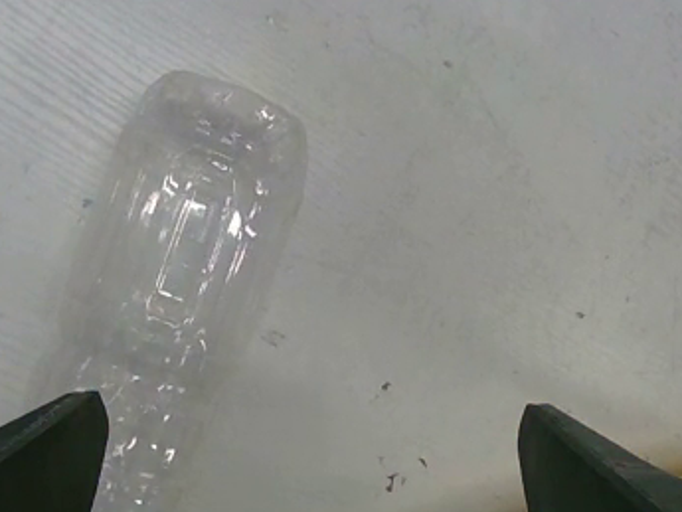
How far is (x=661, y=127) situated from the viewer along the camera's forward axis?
356mm

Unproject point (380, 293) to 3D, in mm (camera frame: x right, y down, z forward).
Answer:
(16, 16, 318)

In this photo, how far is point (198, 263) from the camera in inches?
11.52

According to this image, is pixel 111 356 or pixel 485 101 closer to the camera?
pixel 111 356

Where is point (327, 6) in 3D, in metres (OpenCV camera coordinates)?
(-0.005, -0.094, 0.304)

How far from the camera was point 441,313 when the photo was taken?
327 millimetres

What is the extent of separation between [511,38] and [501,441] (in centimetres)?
17.2

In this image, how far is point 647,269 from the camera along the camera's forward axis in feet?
1.177

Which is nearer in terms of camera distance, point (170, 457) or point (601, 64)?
point (170, 457)

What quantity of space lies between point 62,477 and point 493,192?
24.1 centimetres

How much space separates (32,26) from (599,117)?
0.231 metres

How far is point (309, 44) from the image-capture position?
30.2 centimetres

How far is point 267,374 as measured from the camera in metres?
0.305

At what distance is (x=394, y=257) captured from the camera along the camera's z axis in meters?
0.319

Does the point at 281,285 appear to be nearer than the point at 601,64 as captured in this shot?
Yes

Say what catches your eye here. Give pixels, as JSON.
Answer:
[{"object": "clear colourless bottle", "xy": [170, 299]}]

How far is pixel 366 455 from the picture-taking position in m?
0.321

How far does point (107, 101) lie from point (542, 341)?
8.09 inches
